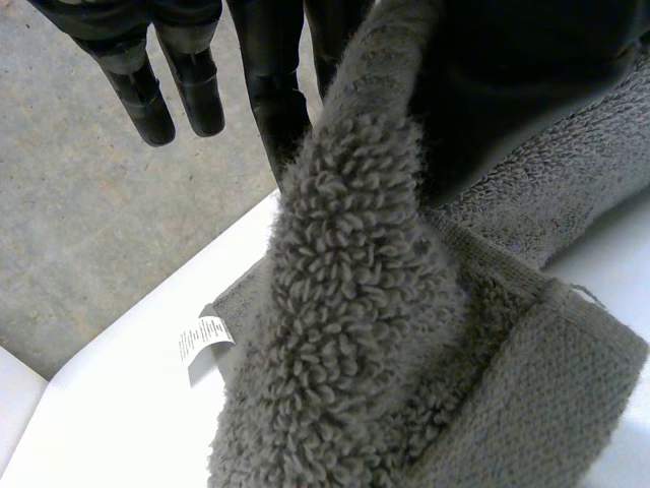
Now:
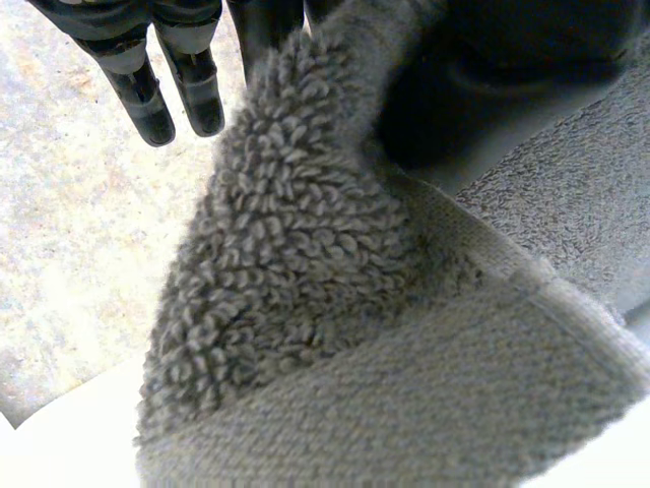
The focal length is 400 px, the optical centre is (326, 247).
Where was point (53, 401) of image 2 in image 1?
[79, 351]
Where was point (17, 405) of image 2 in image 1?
[45, 360]
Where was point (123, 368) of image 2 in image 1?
[137, 308]
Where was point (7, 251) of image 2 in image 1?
out of view
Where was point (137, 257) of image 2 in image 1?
[122, 194]
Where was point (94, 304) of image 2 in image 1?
[92, 250]
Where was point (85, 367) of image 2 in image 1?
[101, 314]
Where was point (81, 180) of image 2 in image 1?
[39, 120]
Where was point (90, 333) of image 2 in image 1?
[96, 280]
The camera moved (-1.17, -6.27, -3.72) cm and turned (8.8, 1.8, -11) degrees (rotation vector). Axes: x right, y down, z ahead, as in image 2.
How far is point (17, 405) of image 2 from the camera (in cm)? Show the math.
Match in image 1: (45, 360)
Lens distortion: small
Corrected for the turn = (45, 360) rotated by (-8.8, -1.8, 11) degrees = (-12, 370)
Shift in y = 370 - 405 = -35 px
Pixels from centre = 370 - 247 = 123 px
Depth = (focal length * move down - pixels from centre * move ahead) / shift = (400 * (-6.27) - 123 * (-3.72)) / (-35) = (-2508 - (-457.56)) / (-35) = -2050.44 / (-35) = 58.6 cm
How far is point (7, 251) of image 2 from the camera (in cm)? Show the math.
Match in image 1: out of view, so can't triangulate
Depth: about 56.5 cm
